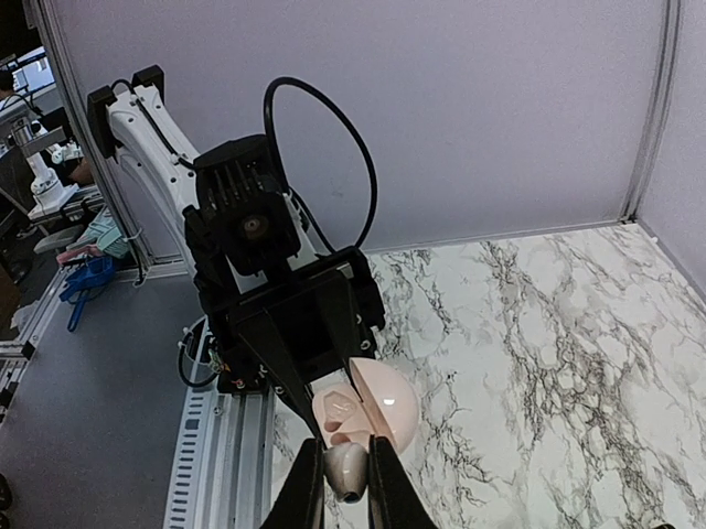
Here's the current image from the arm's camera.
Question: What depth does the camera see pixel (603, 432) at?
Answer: 34 cm

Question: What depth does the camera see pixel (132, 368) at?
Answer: 50 cm

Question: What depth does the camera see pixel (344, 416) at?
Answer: 15 cm

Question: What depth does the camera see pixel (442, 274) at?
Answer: 58 cm

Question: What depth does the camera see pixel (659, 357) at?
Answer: 40 cm

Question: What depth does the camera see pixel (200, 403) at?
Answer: 45 cm

